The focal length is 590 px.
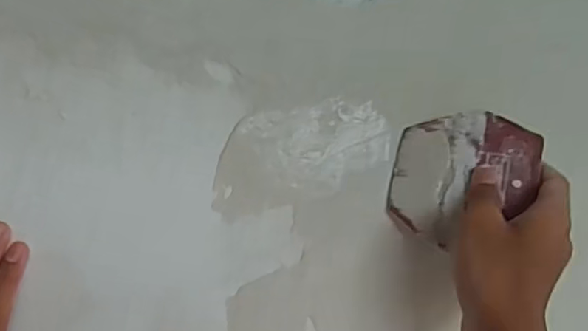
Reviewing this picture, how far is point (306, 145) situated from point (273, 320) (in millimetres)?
120

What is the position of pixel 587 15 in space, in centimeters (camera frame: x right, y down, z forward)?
(23.3, -11.9, 46.8)

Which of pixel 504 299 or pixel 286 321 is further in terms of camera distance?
pixel 286 321

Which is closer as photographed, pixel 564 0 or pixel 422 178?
pixel 422 178

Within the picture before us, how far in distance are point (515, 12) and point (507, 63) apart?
0.134 ft

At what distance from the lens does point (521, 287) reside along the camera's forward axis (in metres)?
0.322

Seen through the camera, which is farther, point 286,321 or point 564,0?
point 564,0

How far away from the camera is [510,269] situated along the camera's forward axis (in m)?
0.326

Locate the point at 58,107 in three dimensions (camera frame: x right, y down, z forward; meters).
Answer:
(-0.146, -0.036, 0.367)

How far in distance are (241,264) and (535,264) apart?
0.182 metres

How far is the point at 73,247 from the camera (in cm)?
37.0

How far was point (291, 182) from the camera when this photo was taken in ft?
1.326

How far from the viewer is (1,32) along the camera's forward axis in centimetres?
35.8

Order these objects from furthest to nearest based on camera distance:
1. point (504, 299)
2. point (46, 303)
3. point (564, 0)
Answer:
point (564, 0)
point (46, 303)
point (504, 299)

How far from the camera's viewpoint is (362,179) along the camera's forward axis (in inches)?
16.44

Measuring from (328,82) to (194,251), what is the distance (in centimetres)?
14.8

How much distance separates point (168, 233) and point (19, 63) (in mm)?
139

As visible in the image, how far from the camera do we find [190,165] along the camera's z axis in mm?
388

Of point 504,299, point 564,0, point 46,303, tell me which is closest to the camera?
point 504,299

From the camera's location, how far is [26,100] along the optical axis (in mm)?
361

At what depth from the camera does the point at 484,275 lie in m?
0.327

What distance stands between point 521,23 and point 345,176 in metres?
0.188

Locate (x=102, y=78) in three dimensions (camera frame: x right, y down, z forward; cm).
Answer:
(-12.2, -5.5, 37.5)
